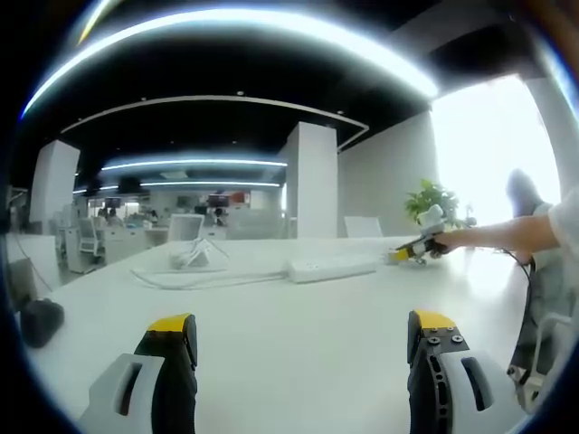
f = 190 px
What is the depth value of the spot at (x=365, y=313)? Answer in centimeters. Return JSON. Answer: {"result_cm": 22.5}
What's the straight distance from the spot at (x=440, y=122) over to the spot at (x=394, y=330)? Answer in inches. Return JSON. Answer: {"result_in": 108.2}
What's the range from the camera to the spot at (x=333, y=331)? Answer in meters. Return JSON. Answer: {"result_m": 0.188}
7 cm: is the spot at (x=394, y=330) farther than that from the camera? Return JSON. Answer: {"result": true}
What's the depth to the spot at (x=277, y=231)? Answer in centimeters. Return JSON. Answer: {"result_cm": 129.8}
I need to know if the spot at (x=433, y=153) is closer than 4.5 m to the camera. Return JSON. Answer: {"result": true}
